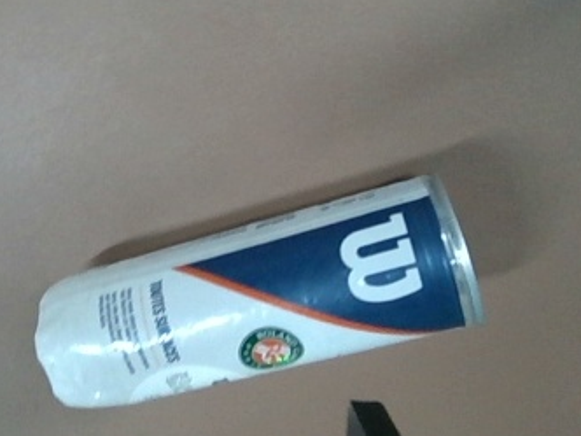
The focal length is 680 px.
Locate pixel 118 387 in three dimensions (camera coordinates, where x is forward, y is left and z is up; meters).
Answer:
(0.330, 0.085, -0.084)

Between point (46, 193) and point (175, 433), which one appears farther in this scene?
point (175, 433)

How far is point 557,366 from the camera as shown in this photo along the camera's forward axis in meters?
0.400

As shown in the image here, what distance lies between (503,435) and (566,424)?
0.034 meters

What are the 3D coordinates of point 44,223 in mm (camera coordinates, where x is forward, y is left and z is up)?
(379, 143, -3)

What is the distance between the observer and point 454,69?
1.139ft

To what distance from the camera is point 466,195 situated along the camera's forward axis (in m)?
0.369

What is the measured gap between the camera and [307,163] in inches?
14.36

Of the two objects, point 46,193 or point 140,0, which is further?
point 46,193

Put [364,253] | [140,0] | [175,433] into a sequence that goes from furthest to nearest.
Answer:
[175,433], [140,0], [364,253]

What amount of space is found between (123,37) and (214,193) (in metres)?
0.097

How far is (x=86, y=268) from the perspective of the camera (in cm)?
38.8

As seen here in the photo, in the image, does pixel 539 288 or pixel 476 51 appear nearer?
pixel 476 51

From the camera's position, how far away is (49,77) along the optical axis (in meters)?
0.351

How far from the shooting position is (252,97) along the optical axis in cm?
35.3

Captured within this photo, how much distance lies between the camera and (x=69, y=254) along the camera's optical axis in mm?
385

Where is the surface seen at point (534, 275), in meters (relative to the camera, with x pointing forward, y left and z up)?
(0.383, -0.127, -0.030)

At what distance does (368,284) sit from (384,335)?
0.028 m

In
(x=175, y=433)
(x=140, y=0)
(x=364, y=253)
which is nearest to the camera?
(x=364, y=253)

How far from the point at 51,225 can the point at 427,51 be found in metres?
0.226

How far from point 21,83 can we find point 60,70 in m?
0.024

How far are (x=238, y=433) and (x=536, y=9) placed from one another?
287 mm

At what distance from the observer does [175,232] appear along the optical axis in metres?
0.379
